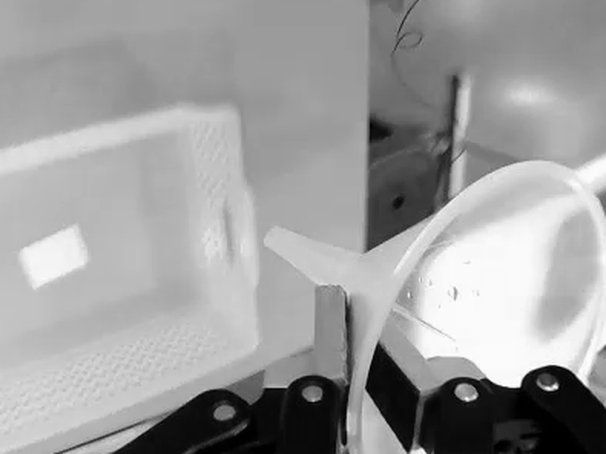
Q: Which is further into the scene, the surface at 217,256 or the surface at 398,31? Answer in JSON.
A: {"answer": "surface at 398,31"}
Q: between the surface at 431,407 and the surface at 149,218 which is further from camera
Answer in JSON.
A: {"answer": "surface at 149,218"}
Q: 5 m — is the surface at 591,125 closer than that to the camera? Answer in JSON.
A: {"answer": true}
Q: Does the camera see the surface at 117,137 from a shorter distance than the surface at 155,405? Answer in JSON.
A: {"answer": true}
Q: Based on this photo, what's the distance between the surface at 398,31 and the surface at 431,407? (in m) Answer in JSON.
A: {"answer_m": 1.733}
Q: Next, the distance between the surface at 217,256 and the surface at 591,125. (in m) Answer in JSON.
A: {"answer_m": 2.805}
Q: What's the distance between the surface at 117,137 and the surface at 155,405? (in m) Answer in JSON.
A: {"answer_m": 0.289}
